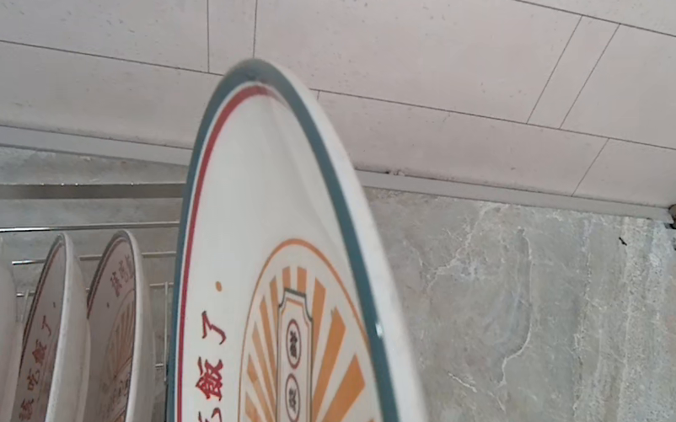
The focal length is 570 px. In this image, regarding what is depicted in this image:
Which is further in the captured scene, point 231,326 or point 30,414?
point 30,414

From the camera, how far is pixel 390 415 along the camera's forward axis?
0.228ft

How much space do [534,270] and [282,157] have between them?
0.447 meters

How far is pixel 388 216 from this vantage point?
55.3cm

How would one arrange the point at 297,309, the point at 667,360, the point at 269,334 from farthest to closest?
the point at 667,360, the point at 269,334, the point at 297,309

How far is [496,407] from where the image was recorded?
0.454m

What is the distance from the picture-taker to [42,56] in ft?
1.702

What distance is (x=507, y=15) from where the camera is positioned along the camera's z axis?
0.473 meters

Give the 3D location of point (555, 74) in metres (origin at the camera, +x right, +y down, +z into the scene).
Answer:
(0.210, -0.121, 0.517)

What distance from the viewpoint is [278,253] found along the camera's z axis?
16.6 centimetres

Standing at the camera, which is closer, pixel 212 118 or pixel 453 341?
pixel 212 118

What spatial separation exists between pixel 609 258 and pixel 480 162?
0.168 m

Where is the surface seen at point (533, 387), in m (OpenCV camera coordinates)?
(0.171, 0.144, 0.469)

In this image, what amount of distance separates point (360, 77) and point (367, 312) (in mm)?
472

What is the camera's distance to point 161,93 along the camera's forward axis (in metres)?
0.547

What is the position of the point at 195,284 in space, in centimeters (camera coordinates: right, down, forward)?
(-5.1, 2.6, 22.2)

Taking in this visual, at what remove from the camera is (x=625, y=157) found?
599mm

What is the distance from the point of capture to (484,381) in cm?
46.6

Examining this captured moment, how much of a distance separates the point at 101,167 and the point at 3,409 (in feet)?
0.975

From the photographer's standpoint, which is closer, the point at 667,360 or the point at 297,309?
the point at 297,309

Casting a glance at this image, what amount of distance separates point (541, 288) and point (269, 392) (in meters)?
0.418

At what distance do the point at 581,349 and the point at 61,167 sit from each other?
19.09 inches

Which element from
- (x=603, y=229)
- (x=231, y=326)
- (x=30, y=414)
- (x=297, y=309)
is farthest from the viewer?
(x=603, y=229)
